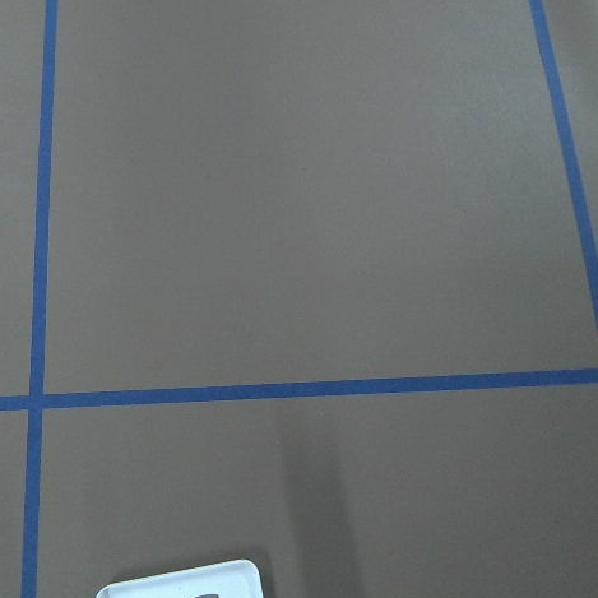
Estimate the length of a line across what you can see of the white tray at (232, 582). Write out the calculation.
Actual size ≈ 8.7 cm
Edges: (123, 582), (259, 582)
Apparent size = 259 − 123 = 136 px
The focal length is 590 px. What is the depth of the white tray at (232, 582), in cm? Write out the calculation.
Depth = focal length × actual size / apparent size = 590 × 8.7 / 136 = 37.7 cm
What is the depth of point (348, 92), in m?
0.467
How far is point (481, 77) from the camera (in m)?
0.465
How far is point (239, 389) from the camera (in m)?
0.412
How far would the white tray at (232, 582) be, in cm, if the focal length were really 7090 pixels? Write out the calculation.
Depth = focal length × actual size / apparent size = 7090 × 8.7 / 136 = 453.6 cm
